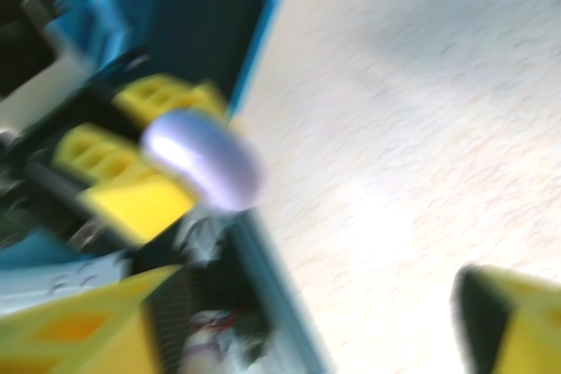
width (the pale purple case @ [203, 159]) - 2 cm.
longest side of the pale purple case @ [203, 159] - 5 cm.
